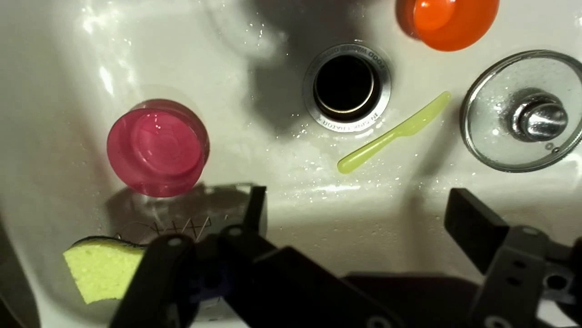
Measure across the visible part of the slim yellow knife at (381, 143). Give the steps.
Real size ≈ 17.0 cm
Opposite edges: (339, 171), (450, 99)
Size in pixels = √((450 − 339)² + (171 − 99)²) = 132 px
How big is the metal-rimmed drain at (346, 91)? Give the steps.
Real size ≈ 11.3 cm
Opposite edges: (346, 43), (346, 132)
Size in pixels = 132 − 43 = 89 px
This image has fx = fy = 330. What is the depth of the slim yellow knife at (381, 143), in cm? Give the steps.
Depth = focal length × real size / size in pixels = 330 × 17.0 / 132 = 42.5 cm
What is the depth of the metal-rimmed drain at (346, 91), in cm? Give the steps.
Depth = focal length × real size / size in pixels = 330 × 11.3 / 89 = 41.9 cm
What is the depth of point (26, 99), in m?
0.34
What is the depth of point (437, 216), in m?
0.44
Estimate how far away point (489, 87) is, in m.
0.41
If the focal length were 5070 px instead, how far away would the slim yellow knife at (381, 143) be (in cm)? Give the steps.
Depth = focal length × real size / size in pixels = 5070 × 17.0 / 132 = 653.0 cm
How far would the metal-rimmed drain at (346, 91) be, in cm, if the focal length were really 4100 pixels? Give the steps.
Depth = focal length × real size / size in pixels = 4100 × 11.3 / 89 = 520.6 cm
